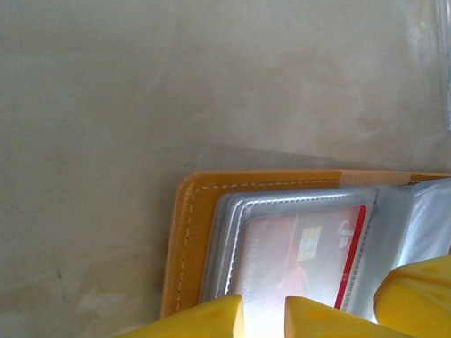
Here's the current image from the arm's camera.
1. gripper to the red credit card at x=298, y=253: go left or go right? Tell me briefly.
Measured against the claw, the red credit card at x=298, y=253 lies right.
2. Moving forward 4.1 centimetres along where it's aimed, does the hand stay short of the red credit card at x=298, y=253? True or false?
false
